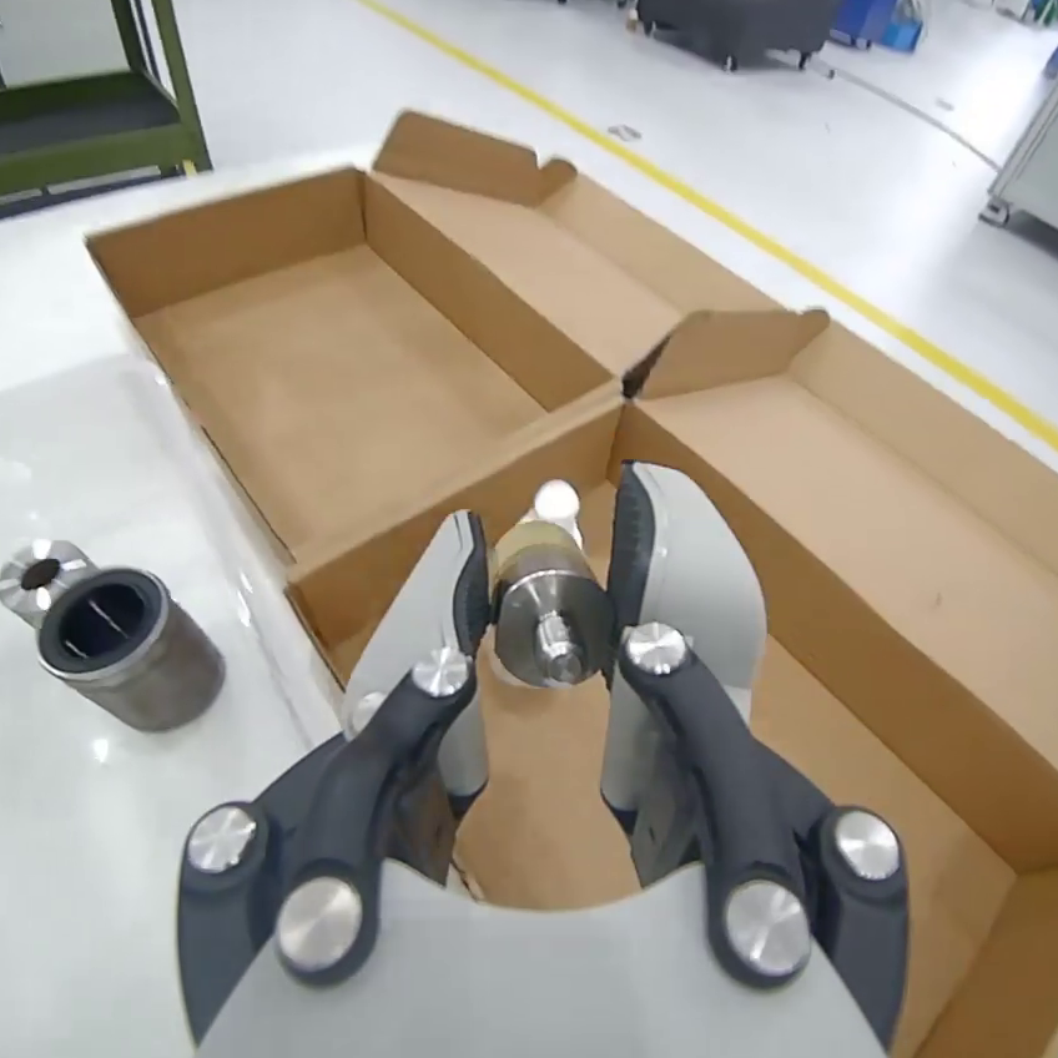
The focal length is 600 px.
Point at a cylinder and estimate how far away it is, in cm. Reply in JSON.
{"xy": [137, 641], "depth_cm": 23.4}
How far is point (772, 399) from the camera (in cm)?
43.3
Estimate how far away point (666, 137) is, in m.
2.31
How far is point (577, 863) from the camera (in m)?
0.27
